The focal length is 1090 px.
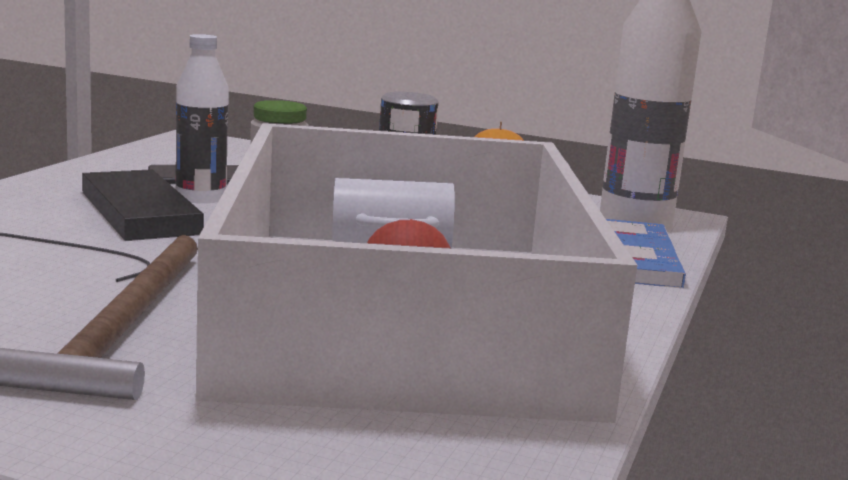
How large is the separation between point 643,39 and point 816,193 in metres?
4.039

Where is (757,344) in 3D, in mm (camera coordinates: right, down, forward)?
(944, 296, 3082)

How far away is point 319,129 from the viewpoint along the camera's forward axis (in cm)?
110.7

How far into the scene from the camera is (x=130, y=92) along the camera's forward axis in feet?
19.877

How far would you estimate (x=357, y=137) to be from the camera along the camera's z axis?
1.111 meters

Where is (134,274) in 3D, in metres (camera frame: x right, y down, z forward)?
(-0.265, 0.032, 0.997)

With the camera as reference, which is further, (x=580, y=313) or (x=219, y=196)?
(x=219, y=196)

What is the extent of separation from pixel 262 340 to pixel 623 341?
0.253m

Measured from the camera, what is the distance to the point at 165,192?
1.192 meters

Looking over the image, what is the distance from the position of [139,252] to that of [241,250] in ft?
1.198

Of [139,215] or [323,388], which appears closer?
[323,388]

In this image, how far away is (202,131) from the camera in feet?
4.017

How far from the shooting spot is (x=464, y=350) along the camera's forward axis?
0.764 metres

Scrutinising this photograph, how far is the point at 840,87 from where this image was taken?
18.708ft

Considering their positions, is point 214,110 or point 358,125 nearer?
point 214,110

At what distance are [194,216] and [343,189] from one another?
0.190 metres

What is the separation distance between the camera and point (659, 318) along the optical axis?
39.33 inches

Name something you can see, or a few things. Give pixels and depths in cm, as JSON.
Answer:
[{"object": "mug", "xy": [388, 205], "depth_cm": 102.2}, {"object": "bottle", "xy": [202, 124], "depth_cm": 122.2}]
